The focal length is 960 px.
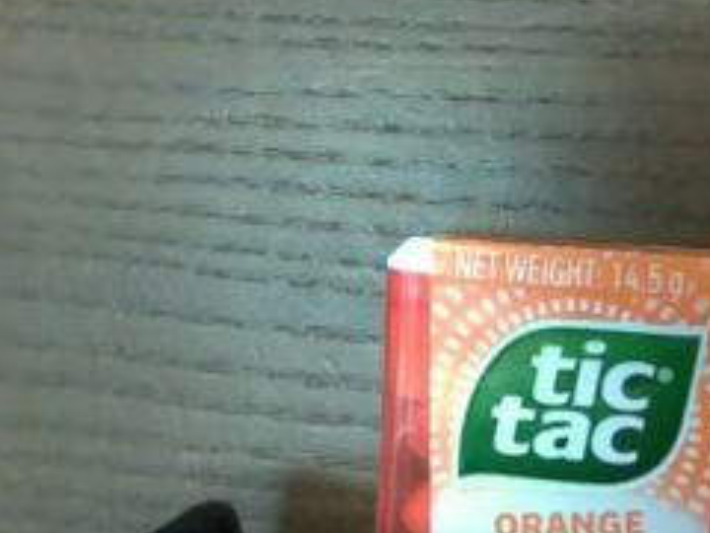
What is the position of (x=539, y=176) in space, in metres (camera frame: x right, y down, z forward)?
(0.020, -0.010, 0.103)

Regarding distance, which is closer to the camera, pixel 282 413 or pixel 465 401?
pixel 465 401

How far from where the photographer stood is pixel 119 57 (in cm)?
11.5

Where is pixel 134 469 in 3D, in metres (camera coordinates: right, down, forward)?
(-0.024, 0.023, 0.116)

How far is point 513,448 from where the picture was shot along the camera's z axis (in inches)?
3.31

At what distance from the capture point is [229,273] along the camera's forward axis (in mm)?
113

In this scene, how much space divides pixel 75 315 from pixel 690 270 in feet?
0.232

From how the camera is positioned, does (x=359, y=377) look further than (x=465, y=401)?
Yes

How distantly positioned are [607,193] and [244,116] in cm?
4.2

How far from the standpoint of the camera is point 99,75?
116mm

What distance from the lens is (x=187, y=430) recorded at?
11.4cm

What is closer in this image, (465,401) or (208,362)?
(465,401)

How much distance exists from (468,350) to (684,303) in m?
0.019

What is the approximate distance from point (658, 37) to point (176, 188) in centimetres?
5.6

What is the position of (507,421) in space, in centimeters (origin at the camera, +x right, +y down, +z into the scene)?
(1.4, 1.4, 8.4)

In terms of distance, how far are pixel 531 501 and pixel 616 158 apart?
0.127 feet

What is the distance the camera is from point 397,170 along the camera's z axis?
0.107 m

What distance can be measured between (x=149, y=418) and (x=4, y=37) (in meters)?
0.046

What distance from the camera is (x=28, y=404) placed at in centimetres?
11.9

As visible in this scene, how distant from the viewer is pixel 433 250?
0.283ft

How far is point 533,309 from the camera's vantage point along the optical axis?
0.083 metres
